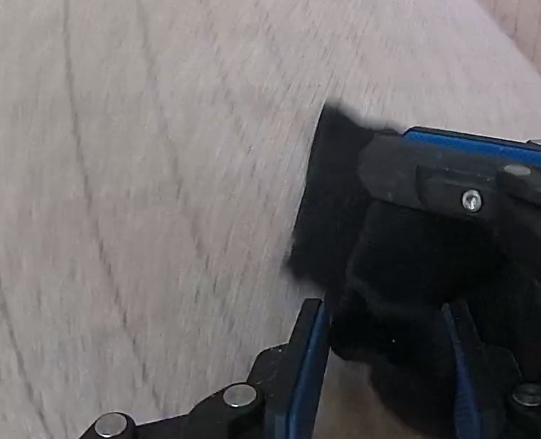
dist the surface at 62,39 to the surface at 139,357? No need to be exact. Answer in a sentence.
As the crow flies, the surface at 62,39 to the surface at 139,357 is 109 millimetres.
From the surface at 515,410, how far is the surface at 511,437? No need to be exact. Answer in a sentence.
Measured point to point, the surface at 515,410 and the surface at 511,437 are 6 millimetres apart.
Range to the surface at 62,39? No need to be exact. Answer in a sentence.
Measured from the camera, the surface at 62,39 is 135 millimetres away.
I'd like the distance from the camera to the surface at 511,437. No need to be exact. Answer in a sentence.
Measured from the camera, the surface at 511,437 is 62 millimetres away.
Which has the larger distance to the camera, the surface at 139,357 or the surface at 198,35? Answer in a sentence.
Ranking the surface at 139,357 and the surface at 198,35 by depth, the farther comes out as the surface at 198,35.
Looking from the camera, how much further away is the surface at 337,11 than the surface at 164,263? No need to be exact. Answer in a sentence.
The additional distance from the camera to the surface at 337,11, beyond the surface at 164,263, is 111 millimetres.
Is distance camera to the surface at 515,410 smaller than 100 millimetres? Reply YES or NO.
YES.
